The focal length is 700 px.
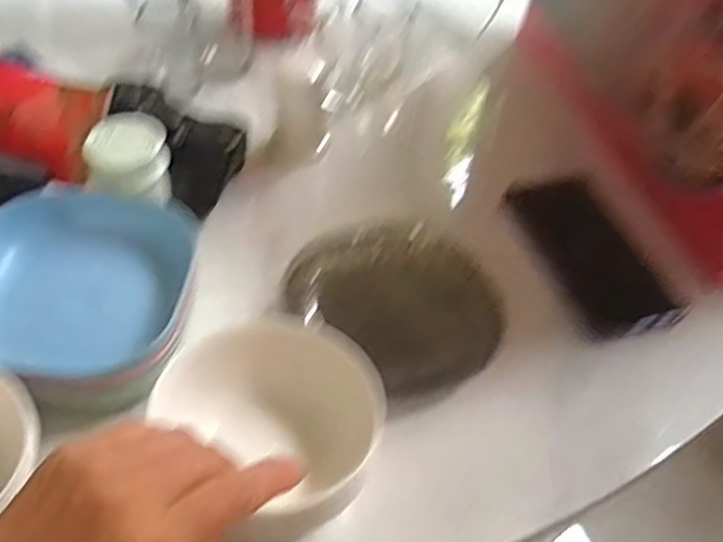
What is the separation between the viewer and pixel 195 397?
0.377 meters

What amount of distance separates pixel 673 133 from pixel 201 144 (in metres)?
0.361

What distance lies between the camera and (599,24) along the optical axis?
2.179 ft

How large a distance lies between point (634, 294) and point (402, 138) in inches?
11.39

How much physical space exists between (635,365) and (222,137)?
0.340m

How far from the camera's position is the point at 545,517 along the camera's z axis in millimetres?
398

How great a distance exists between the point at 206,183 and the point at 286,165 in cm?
9.6

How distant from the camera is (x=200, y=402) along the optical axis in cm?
37.7

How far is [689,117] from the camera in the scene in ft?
1.784

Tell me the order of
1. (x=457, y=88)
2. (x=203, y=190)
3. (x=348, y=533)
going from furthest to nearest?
(x=457, y=88) > (x=203, y=190) > (x=348, y=533)

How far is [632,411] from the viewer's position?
0.454m

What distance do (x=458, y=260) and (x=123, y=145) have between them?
24.8 cm

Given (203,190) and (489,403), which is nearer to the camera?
(489,403)

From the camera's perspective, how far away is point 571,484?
1.347ft

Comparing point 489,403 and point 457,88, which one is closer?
point 489,403

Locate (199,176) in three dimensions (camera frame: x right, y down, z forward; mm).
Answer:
(-122, -69, 536)

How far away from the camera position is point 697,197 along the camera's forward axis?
21.35 inches

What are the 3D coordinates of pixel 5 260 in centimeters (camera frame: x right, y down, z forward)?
(-22.9, -0.6, 45.1)

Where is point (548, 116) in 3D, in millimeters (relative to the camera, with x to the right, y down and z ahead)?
(189, -154, 738)

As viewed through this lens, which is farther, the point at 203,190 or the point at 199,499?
the point at 203,190

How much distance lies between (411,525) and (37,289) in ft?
0.918

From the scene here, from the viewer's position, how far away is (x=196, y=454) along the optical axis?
0.275 meters

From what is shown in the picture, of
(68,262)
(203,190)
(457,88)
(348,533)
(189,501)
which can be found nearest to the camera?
(189,501)
